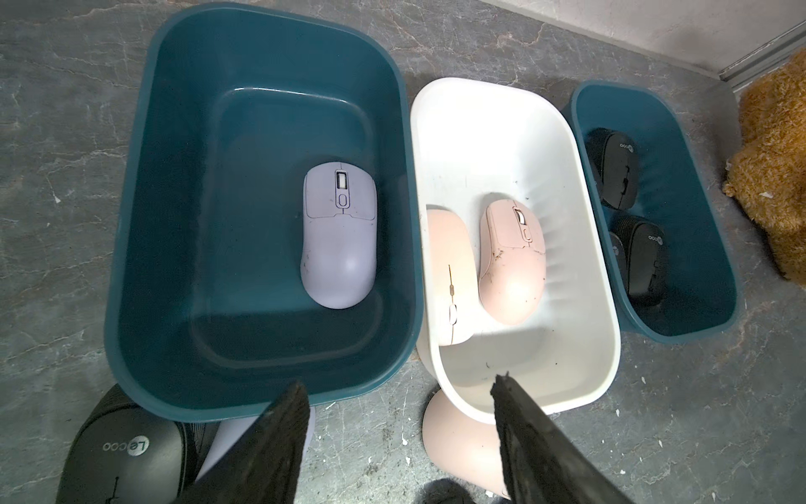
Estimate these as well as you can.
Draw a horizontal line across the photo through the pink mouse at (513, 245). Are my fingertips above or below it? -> Below
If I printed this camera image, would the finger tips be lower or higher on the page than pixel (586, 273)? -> Lower
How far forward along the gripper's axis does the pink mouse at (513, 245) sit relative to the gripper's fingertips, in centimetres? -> ~15.7 centimetres
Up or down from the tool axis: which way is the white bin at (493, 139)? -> Up
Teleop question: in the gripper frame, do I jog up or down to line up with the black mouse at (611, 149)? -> Up
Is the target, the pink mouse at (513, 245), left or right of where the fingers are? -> Right
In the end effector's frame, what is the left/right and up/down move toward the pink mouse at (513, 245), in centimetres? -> 9.8 centimetres to the right, 2.8 centimetres down
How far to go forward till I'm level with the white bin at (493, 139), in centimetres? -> ~24.7 centimetres
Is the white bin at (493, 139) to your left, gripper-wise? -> No
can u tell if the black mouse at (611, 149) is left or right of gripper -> Right
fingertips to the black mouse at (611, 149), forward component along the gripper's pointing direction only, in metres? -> ~0.275 metres
